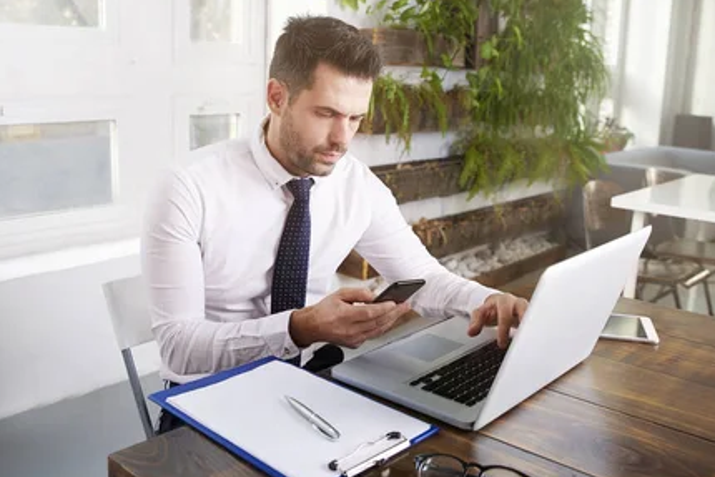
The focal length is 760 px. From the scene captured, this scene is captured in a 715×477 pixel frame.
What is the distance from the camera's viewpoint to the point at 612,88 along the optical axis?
5674 millimetres

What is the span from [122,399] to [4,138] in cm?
94

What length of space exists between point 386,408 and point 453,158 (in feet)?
8.97

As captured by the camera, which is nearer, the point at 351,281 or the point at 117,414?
the point at 117,414

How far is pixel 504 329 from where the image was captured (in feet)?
4.22

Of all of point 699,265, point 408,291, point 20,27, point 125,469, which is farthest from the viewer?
point 699,265

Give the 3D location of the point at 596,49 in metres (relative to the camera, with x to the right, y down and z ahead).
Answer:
(1.39, -1.10, 4.42)

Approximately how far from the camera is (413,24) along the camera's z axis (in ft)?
10.7

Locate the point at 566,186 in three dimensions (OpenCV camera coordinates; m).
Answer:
(1.27, -0.31, 4.61)

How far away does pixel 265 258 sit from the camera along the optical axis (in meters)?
1.57

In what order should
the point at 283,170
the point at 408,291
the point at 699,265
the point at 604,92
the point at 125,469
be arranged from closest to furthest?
the point at 125,469, the point at 408,291, the point at 283,170, the point at 699,265, the point at 604,92

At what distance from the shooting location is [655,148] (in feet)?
17.6

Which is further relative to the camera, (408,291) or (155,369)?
(155,369)

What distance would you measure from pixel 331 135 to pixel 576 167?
3.14 meters

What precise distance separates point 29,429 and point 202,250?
1207 mm

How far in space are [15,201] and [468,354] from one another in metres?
1.79

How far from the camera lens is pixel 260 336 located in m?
1.32

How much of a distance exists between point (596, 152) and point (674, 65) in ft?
4.28

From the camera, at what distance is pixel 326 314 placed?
1224mm

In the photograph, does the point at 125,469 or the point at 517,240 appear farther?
the point at 517,240

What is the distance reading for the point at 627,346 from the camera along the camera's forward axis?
1388mm

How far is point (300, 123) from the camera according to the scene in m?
1.51

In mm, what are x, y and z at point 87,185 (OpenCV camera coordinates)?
(-950, -187, 2630)
